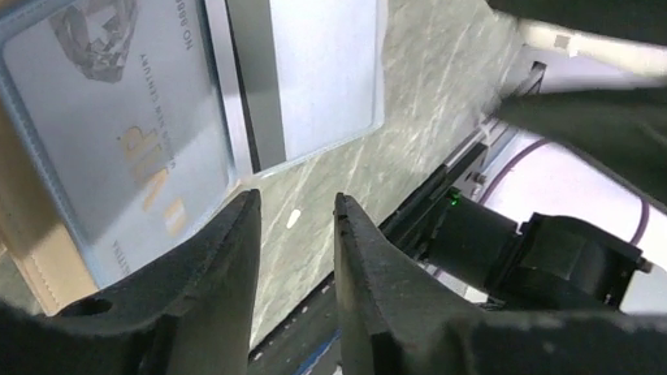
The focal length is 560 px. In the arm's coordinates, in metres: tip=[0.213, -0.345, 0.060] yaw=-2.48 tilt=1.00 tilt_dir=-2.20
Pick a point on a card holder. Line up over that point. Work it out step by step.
Card holder: at (185, 63)
Spot straight below the gripper: (189, 150)
Gap right in the image ≈ 0.004 m
Gap up in the image ≈ 0.027 m
Image right, in the arm's axes = (cos(yaw), sin(yaw)) = (cos(-2.48), sin(-2.48)) = (-0.789, -0.614)
Image up, in the arm's axes = (-sin(yaw), cos(yaw)) = (0.614, -0.789)
Move = gap right × image right + gap up × image up = 0.004 × (-0.789, -0.614) + 0.027 × (0.614, -0.789) = (0.013, -0.024) m
Target = tip + move = (0.213, -0.345) + (0.013, -0.024) = (0.226, -0.369) m
Length of the move = √(0.013² + (-0.024)²) = 0.027 m
Lined up already (within 0.02 m)? 0.027 ≥ 0.02, so no
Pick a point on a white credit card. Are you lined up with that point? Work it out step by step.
White credit card: at (108, 68)
Spot straight below the gripper: (189, 150)
Gap right in the image ≈ -0.021 m
Gap up in the image ≈ 0.038 m
Image right, in the arm's axes = (cos(yaw), sin(yaw)) = (cos(-2.48), sin(-2.48)) = (-0.789, -0.614)
Image up, in the arm's axes = (-sin(yaw), cos(yaw)) = (0.614, -0.789)
Move = gap right × image right + gap up × image up = -0.021 × (-0.789, -0.614) + 0.038 × (0.614, -0.789) = (0.040, -0.017) m
Target = tip + move = (0.213, -0.345) + (0.040, -0.017) = (0.253, -0.362) m
Length of the move = √(0.040² + (-0.017)²) = 0.043 m
Lined up (within 0.02 m)? 0.043 ≥ 0.02, so no
